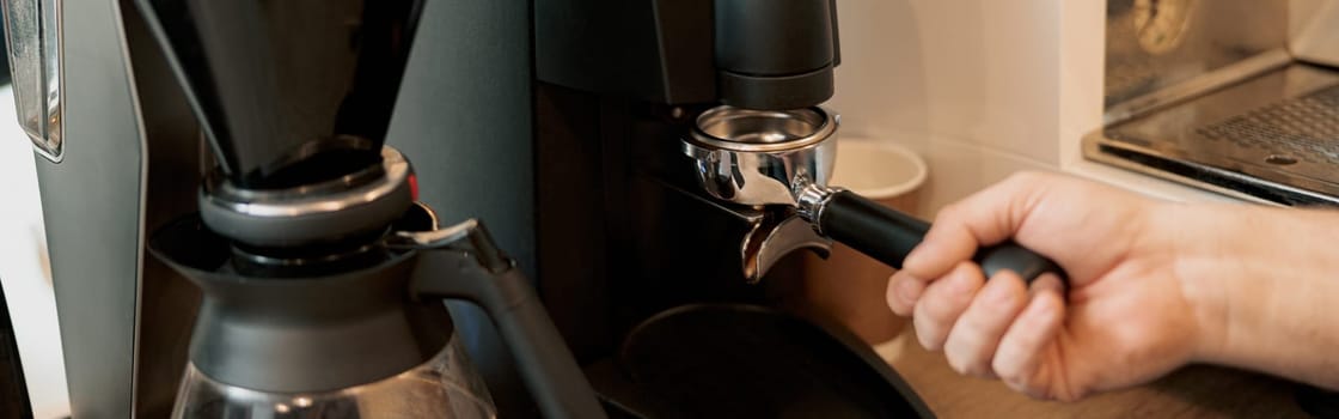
Give me the range from the camera to the chrome ring seen at x=310, y=206. [mm]
706 millimetres
distance from camera to pixel x=1297, y=226? [mm]
832 millimetres
Is pixel x=1319, y=350 nearer the camera than pixel x=354, y=208, or is it the reverse?
pixel x=354, y=208
Work out how far pixel x=917, y=260 is from the camera's viewpoint. [mm]
772 millimetres
